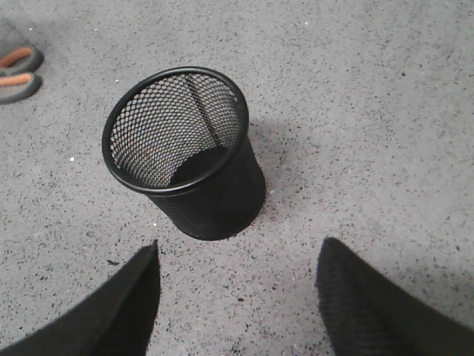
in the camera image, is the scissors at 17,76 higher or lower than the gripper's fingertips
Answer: Higher
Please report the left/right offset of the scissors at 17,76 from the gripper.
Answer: Left 241 mm
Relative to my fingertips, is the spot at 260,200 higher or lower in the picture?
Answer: Higher
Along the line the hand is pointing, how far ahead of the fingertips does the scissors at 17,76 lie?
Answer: 318 mm
